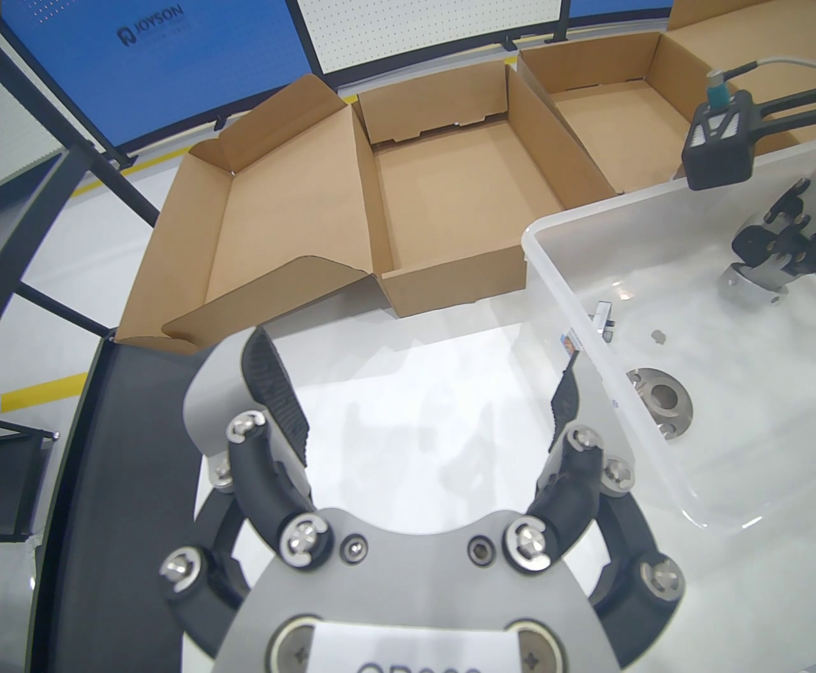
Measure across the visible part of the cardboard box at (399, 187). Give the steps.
True size: about 45.4 cm
Edge pixels: (155, 229), (587, 156)
Apparent size = sqrt((587 - 155)^2 + (229 - 156)^2) = 438 px
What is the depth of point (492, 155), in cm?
39.0
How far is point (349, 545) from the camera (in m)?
0.064
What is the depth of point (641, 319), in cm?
25.8
